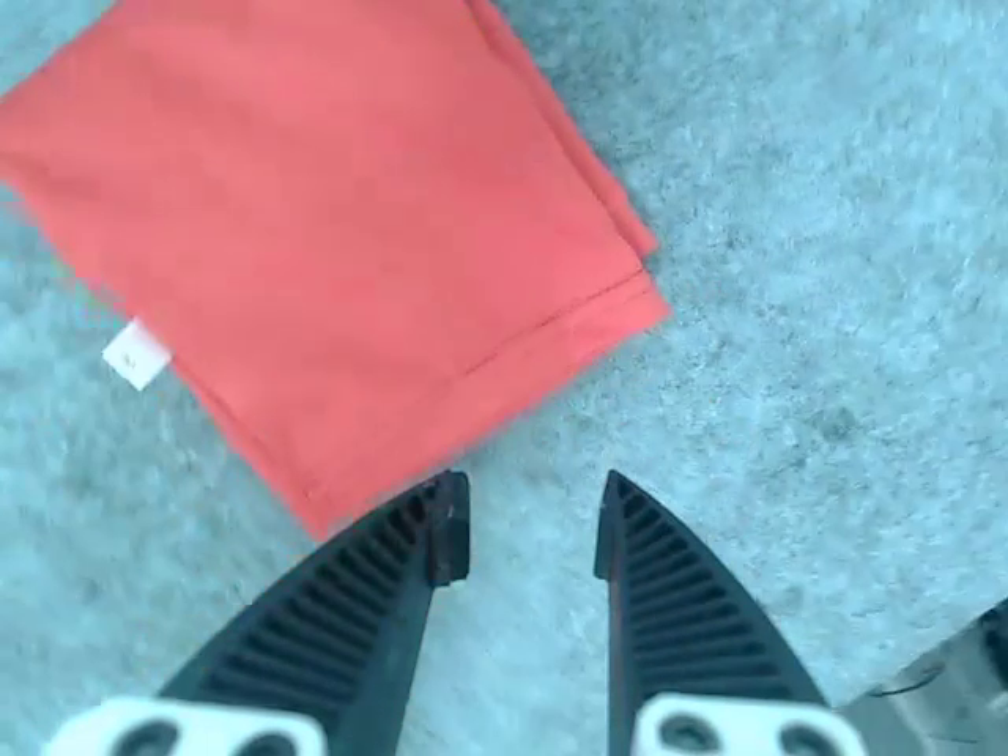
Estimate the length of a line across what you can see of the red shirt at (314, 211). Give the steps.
True size ~ 13.9 cm
Edge pixels: (148, 327), (532, 62)
Size in pixels = sqrt((532 - 148)**2 + (327 - 62)**2) = 467 px
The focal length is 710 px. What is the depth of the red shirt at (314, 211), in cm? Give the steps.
Distance from the camera = focal length * true size / size in pixels = 710 * 13.9 / 467 = 21.1 cm
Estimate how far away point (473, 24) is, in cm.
20.9
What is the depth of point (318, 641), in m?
0.089
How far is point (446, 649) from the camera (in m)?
0.267
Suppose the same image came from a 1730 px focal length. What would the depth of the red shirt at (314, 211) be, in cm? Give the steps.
Distance from the camera = focal length * true size / size in pixels = 1730 * 13.9 / 467 = 51.5 cm
